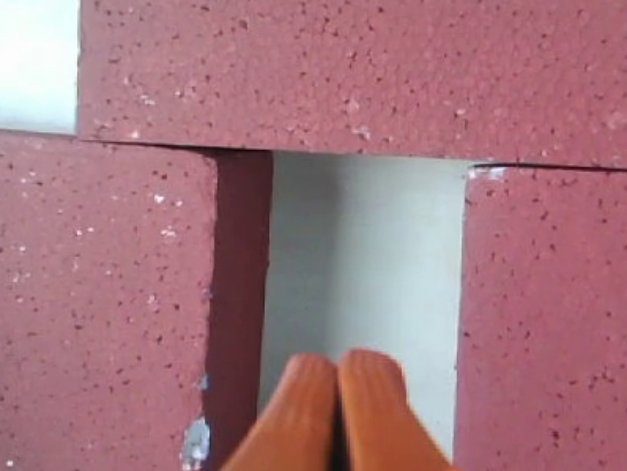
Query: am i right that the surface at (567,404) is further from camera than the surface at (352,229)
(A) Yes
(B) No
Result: B
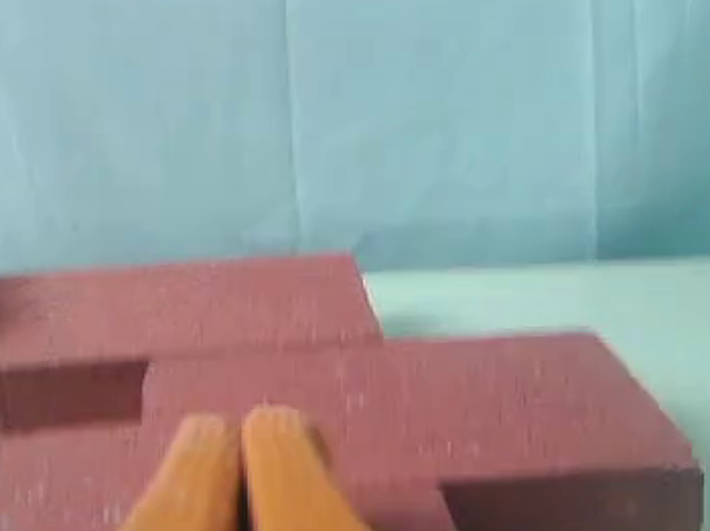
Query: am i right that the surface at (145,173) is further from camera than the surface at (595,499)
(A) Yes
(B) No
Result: A
